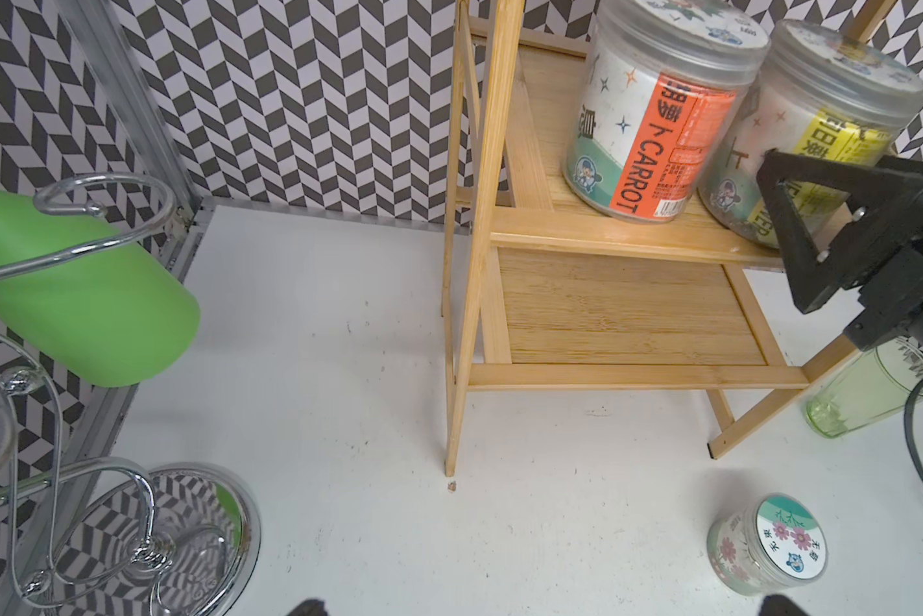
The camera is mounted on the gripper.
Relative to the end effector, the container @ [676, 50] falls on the right.
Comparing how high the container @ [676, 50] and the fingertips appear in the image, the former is higher.
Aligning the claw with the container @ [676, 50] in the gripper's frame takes 6.6 cm right and 11.5 cm up.
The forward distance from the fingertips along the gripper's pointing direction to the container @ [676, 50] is 16.1 cm.
